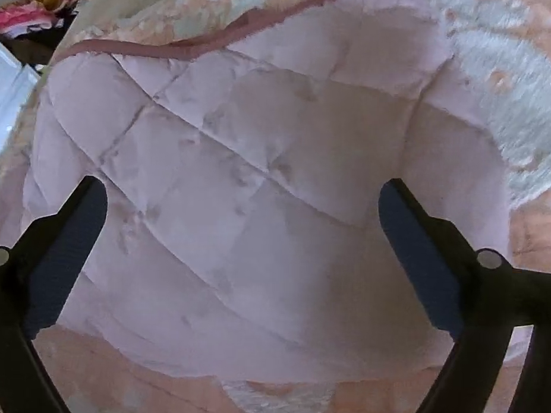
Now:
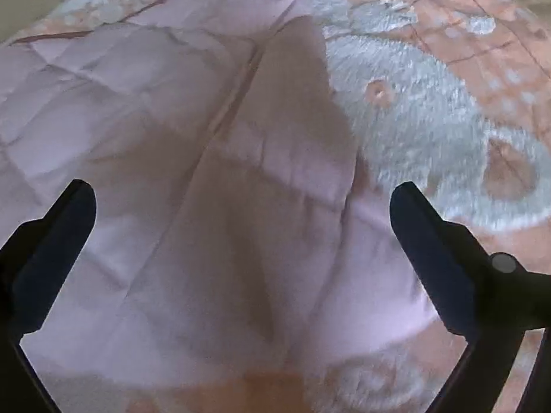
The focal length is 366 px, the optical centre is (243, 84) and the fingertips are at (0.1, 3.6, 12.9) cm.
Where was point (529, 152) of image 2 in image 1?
out of view
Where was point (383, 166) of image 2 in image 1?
[500, 142]
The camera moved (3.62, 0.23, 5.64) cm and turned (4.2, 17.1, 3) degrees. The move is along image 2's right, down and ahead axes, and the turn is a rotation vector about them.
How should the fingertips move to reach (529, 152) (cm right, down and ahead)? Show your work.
In image 1: out of view, so can't triangulate
Depth by eye ≈ 17.2 cm
Right of the camera ≈ 17.7 cm
Down from the camera ≈ 4.2 cm
Offset = (right, down, depth) - fingertips = (17.7, 4.2, 17.2) - (0.1, 3.6, 12.9) = (17.6, 0.6, 4.3) cm
Would closing now pinch that exact spot? no
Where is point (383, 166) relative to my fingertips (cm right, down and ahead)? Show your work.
In image 1: (500, 142)
Lens distortion: too large to triangulate
Depth by eye ≈ 21.2 cm
Right of the camera ≈ 8.7 cm
Down from the camera ≈ 5.1 cm
Offset = (right, down, depth) - fingertips = (8.7, 5.1, 21.2) - (0.1, 3.6, 12.9) = (8.6, 1.5, 8.3) cm
Would closing now pinch that exact spot? no
